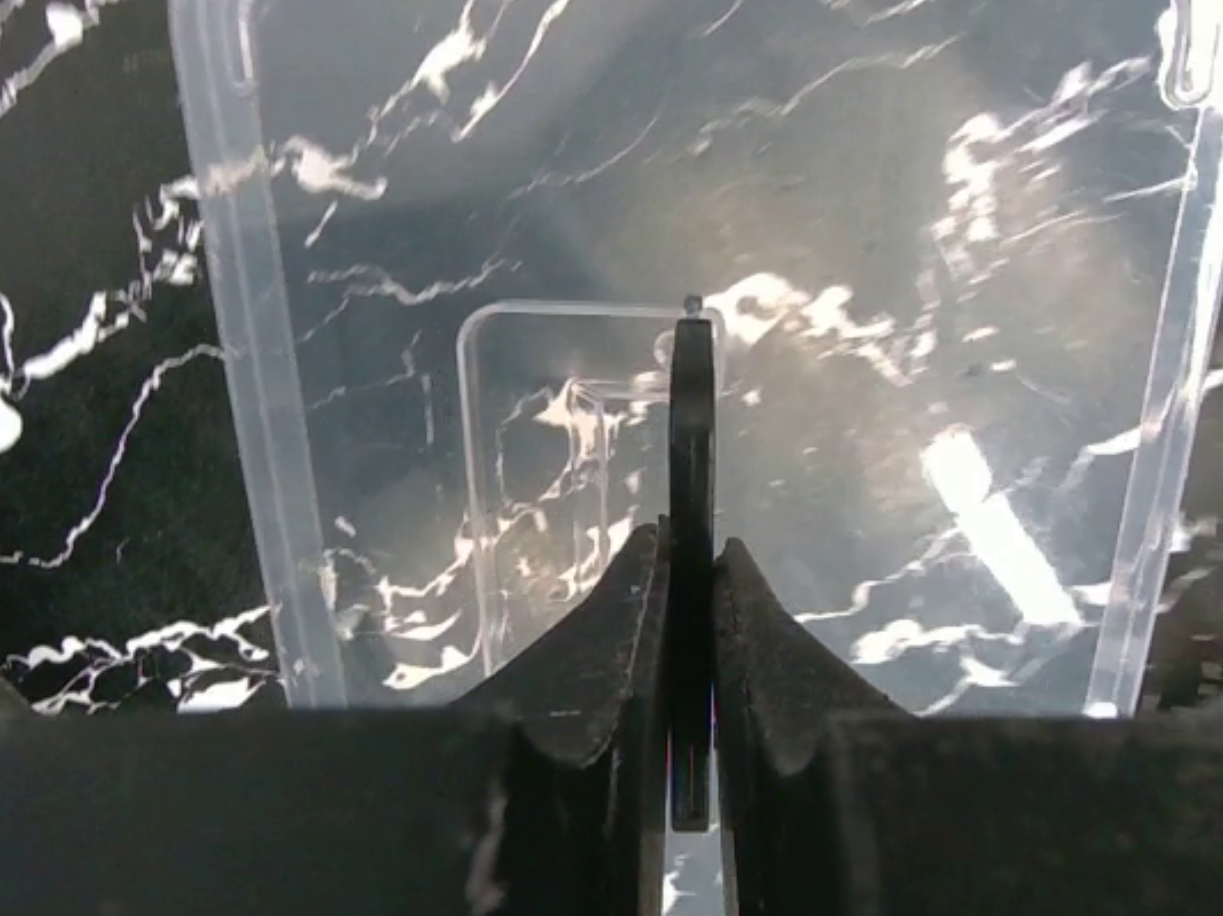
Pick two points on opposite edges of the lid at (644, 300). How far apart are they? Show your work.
True size ≈ 26.4 cm
Endpoints: (216, 300), (1217, 300)
Size in pixels = 1217 - 216 = 1001 px
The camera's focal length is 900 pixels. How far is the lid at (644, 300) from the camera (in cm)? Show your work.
Distance = focal length · true size / size in pixels = 900 · 26.4 / 1001 = 23.7 cm
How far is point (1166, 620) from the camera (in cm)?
27.9
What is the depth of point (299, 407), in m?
0.217
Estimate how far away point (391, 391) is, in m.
0.220
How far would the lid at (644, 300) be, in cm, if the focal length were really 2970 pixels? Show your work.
Distance = focal length · true size / size in pixels = 2970 · 26.4 / 1001 = 78.3 cm
